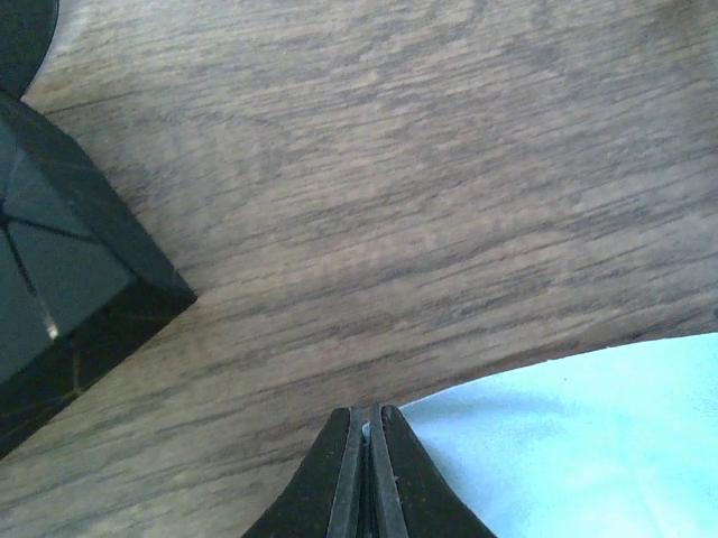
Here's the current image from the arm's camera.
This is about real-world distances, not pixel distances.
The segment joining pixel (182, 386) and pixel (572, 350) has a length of 9.0 cm.
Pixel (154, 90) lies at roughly 11.2 cm from the camera.
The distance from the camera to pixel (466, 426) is 9.6 cm.
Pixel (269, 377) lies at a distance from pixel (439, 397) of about 3.9 cm.
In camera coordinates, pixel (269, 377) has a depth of 10.1 cm.
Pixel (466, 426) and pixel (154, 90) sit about 11.2 cm from each other.
